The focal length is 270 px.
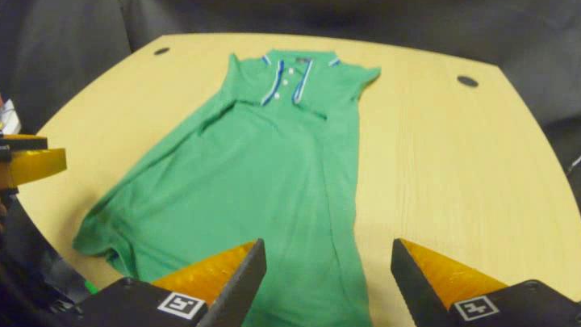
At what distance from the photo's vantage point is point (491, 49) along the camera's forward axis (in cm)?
46.2

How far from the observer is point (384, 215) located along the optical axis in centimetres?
25.6

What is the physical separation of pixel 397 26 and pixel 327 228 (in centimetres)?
58.4

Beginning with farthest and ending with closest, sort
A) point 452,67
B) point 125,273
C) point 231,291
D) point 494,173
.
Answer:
point 452,67, point 494,173, point 125,273, point 231,291

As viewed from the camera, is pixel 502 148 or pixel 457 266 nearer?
pixel 457 266

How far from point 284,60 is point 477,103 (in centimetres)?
38.7

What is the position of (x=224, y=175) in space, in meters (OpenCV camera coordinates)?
(-0.077, 0.016, 0.304)

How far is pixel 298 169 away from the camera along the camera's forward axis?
11.99 inches

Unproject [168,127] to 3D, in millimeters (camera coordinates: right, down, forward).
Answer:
(-194, -62, 384)

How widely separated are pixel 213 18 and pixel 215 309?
0.893 m

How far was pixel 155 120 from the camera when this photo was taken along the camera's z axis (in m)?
0.401

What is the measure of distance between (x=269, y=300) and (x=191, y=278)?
126 millimetres

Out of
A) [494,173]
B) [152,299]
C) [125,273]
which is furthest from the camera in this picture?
[494,173]

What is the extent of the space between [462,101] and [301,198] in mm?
352

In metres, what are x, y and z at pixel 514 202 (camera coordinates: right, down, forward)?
(0.271, 0.059, 0.236)

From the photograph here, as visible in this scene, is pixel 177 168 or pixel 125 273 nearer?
pixel 125 273

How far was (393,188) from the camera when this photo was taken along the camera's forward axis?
10.93 inches

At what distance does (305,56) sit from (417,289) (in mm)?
538

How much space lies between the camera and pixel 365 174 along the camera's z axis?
295 millimetres

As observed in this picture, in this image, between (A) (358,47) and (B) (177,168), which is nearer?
(B) (177,168)

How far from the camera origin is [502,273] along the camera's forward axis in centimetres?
18.3

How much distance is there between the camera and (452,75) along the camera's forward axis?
17.92 inches

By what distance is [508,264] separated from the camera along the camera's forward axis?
0.613 ft
